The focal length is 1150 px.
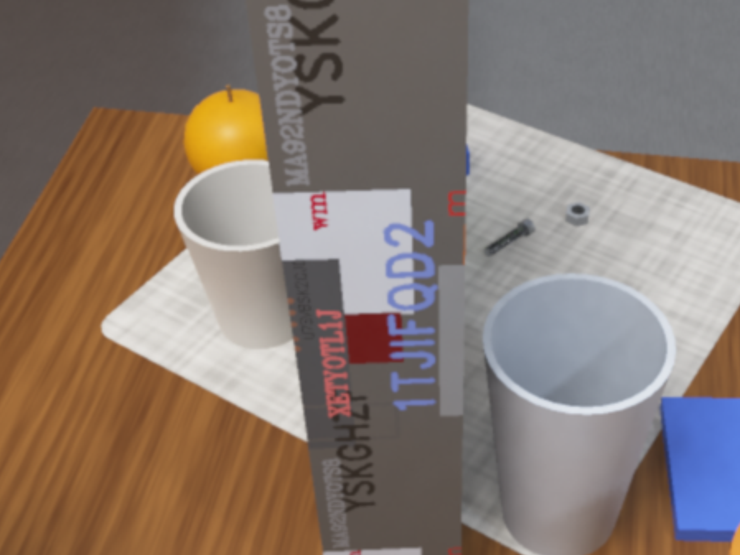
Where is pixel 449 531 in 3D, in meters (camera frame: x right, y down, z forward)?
(0.031, 0.100, 0.450)

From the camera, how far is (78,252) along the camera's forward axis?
0.65 m

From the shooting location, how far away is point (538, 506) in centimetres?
46.4

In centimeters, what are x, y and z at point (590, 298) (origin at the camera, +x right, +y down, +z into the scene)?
(9.0, 0.9, 46.1)

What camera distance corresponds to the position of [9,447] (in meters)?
0.56

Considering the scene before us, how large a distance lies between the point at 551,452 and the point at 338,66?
0.19 metres

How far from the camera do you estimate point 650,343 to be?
0.45 meters

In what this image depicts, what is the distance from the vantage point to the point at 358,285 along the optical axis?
35.7cm

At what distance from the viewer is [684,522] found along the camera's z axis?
19.35 inches

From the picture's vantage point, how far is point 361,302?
36.2 cm

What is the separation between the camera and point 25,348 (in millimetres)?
601

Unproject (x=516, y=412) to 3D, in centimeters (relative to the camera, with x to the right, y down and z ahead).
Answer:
(5.5, 5.0, 42.5)

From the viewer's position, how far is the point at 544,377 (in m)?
0.49
